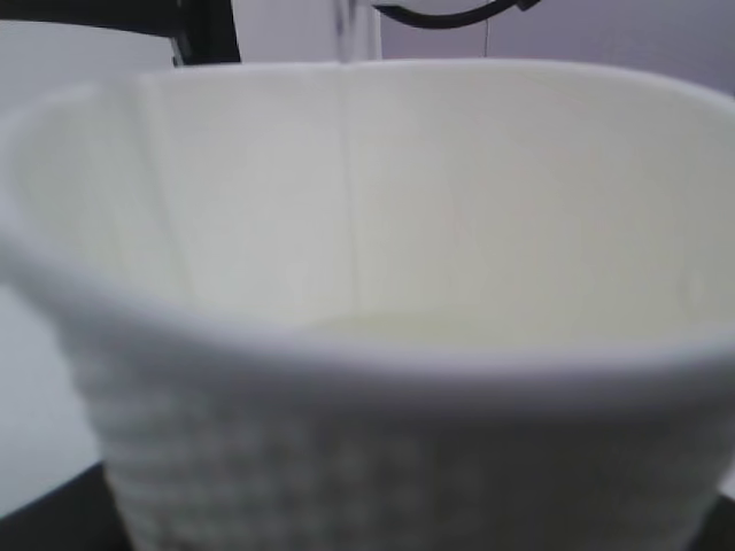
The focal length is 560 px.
Query: How far back from the lens is the point at column 7, row 411 (centimeters)? Answer in JSON.
Result: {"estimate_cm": 36.7}
Query: The point at column 31, row 442 closer than 70 centimeters to the lens? Answer in JSON.
Result: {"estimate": true}
Query: How far away does the point at column 30, row 406 sit from the point where this was shot (centimeters)? Answer in JSON.
Result: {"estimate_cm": 37.1}
Query: Say the depth of the point at column 10, row 416. I need it in centimeters. Answer in JSON.
Result: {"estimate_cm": 36.4}
